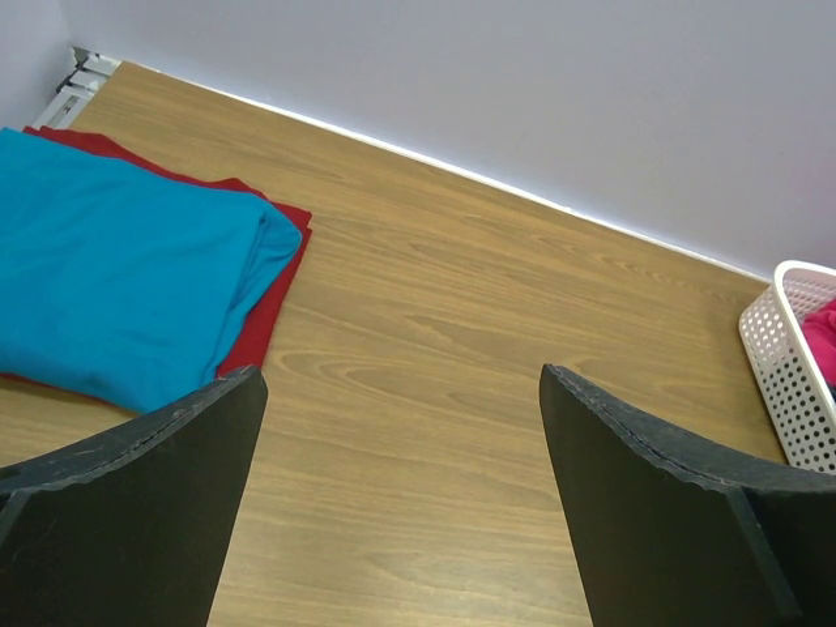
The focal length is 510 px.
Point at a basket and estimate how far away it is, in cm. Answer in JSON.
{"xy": [793, 388], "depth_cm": 55.4}
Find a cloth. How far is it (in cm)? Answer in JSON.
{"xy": [135, 271], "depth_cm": 39.4}
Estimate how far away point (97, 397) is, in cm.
36.8
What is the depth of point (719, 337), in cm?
64.1
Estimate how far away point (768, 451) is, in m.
0.564
